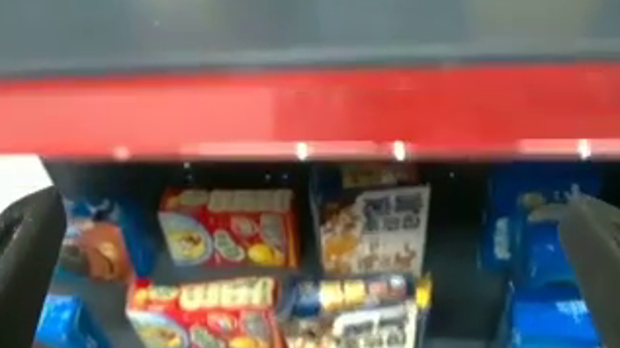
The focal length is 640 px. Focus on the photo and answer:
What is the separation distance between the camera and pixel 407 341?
0.527m

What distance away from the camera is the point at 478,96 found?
0.300m

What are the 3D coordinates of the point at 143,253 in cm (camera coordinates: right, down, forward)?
(-18.2, 8.7, 68.4)

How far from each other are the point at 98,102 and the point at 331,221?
334 mm

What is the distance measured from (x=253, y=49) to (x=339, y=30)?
0.140 ft

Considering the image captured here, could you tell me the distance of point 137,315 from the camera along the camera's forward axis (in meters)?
0.582

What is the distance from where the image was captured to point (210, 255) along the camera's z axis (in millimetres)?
697

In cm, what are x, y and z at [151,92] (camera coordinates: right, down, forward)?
(-7.7, -3.9, 31.2)

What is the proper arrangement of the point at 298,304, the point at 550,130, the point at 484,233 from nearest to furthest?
the point at 550,130 < the point at 298,304 < the point at 484,233

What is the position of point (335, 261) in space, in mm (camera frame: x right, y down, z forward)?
(25, 89, 645)

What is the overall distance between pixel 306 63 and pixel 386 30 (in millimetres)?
42

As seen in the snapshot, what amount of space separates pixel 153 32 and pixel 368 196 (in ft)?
1.022

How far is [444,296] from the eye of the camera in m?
0.669

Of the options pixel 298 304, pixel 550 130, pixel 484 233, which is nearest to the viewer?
pixel 550 130

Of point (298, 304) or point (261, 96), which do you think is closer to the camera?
point (261, 96)

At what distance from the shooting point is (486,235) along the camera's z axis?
2.245 feet

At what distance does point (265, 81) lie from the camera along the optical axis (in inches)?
12.14

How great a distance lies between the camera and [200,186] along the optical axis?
70.0 centimetres

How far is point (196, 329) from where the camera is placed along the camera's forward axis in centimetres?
59.7

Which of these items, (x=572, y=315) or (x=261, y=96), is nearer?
(x=261, y=96)

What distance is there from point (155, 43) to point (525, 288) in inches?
14.66

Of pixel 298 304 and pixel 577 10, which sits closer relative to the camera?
pixel 577 10
